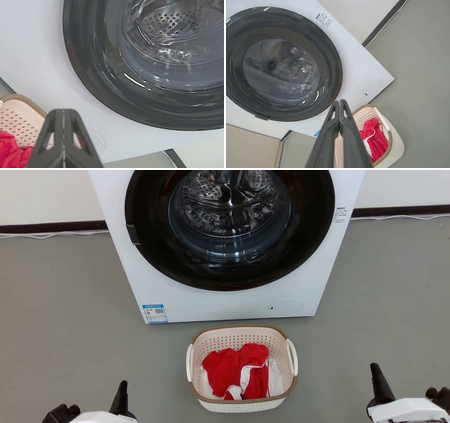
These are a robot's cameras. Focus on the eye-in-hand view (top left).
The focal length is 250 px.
Q: please estimate depth for the point at column 16, row 154
Use a full sentence.
A: The point at column 16, row 154 is at a depth of 55.2 centimeters.
Q: I want to know how far the point at column 158, row 78 is from the camera. Use a full sentence.
A: From where the picture was taken, the point at column 158, row 78 is about 60.0 centimeters away.
Q: What's the as-the-crow-flies distance from the point at column 156, row 7 to the point at column 187, row 25? Reply in plain English.
A: Straight-line distance, the point at column 156, row 7 to the point at column 187, row 25: 7.7 centimeters.
Q: Using depth, how far is the point at column 91, row 17 from the point at column 52, row 5? Use a full sentence.
A: distance from the point at column 91, row 17 to the point at column 52, row 5 is roughly 8.5 centimeters
Q: Quick one: depth of the point at column 91, row 17? Use a full sentence.
A: The point at column 91, row 17 has a depth from the camera of 48.8 centimeters.
Q: How far off is the point at column 156, row 7 from whoever took this picture? Use a full sentence.
A: The point at column 156, row 7 lies at roughly 51.8 centimeters from the camera.
Q: distance camera the point at column 52, row 5
Use a full sentence.
A: The distance from the camera to the point at column 52, row 5 is 48.9 centimeters.
Q: How far is the point at column 100, row 39 away from the point at column 158, row 78? Use a full sentence.
A: Measured in 3D, the distance from the point at column 100, row 39 to the point at column 158, row 78 is 16.7 centimeters.
